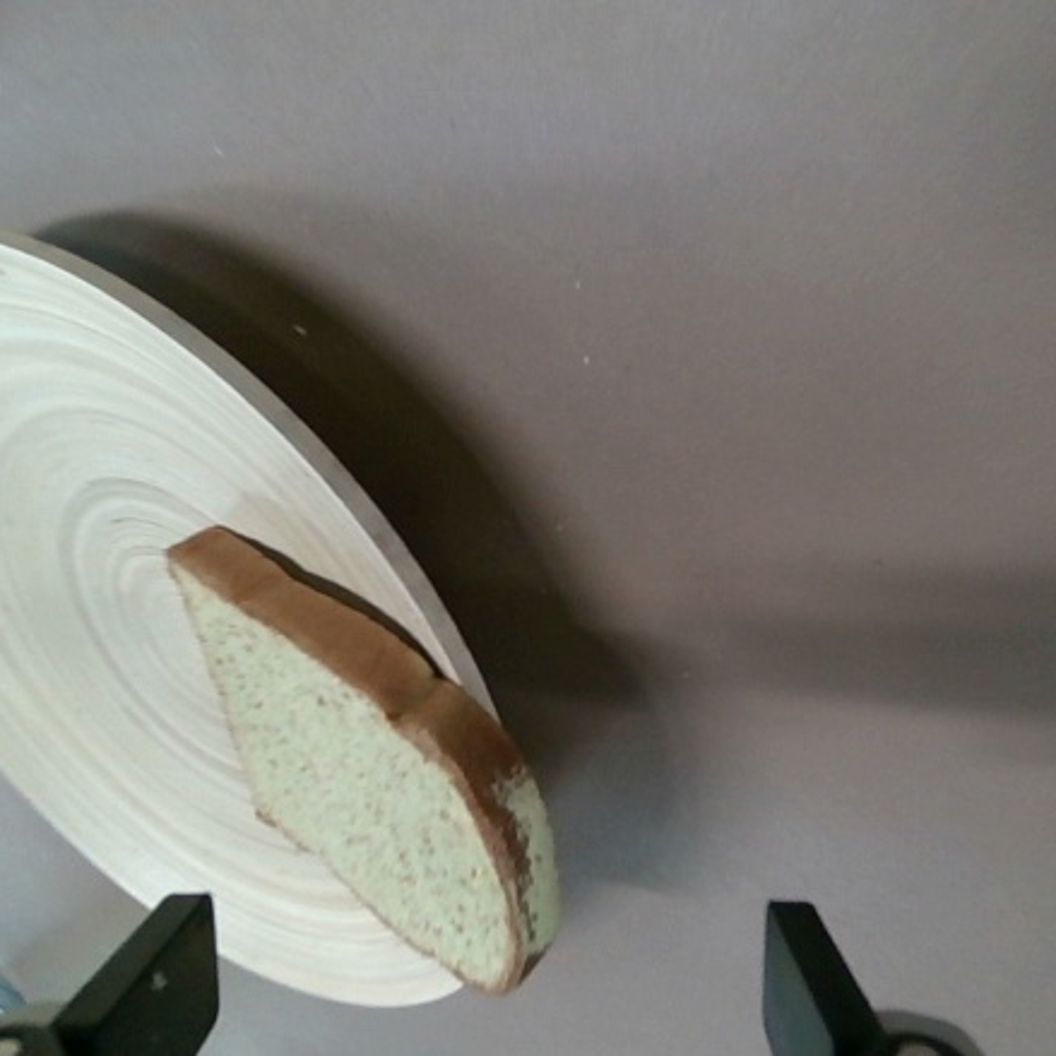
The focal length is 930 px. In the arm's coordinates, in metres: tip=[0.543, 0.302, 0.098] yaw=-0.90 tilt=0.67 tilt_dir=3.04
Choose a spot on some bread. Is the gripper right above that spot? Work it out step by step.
Bread: pixel (378, 768)
Where the gripper would land: (695, 634)
Error right in the image ~ -0.063 m
Error up in the image ~ -0.029 m
Image right, in the arm's axes = (cos(yaw), sin(yaw)) = (cos(-0.90), sin(-0.90)) = (0.622, -0.783)
Image up, in the arm's axes = (-sin(yaw), cos(yaw)) = (0.783, 0.622)
Move = error right * image right + error up * image up = -0.063 * (0.622, -0.783) + (-0.029) * (0.783, 0.622) = (-0.062, 0.031) m
New position = tip + move = (0.543, 0.302) + (-0.062, 0.031) = (0.481, 0.333) m
Distance to move = sqrt((-0.062)**2 + 0.031**2) = 0.069 m
Lined up (within 0.02 m)? 0.069 >= 0.02, so no
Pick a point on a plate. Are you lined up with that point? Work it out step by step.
Plate: pixel (27, 426)
Where the gripper would land: (695, 634)
Error right in the image ~ -0.219 m
Error up in the image ~ 0.022 m
Image right, in the arm's axes = (cos(yaw), sin(yaw)) = (cos(-0.90), sin(-0.90)) = (0.622, -0.783)
Image up, in the arm's axes = (-sin(yaw), cos(yaw)) = (0.783, 0.622)
Move = error right * image right + error up * image up = -0.219 * (0.622, -0.783) + 0.022 * (0.783, 0.622) = (-0.119, 0.185) m
New position = tip + move = (0.543, 0.302) + (-0.119, 0.185) = (0.424, 0.487) m
Distance to move = sqrt((-0.119)**2 + 0.185**2) = 0.220 m
Lined up (within 0.02 m)? 0.220 >= 0.02, so no
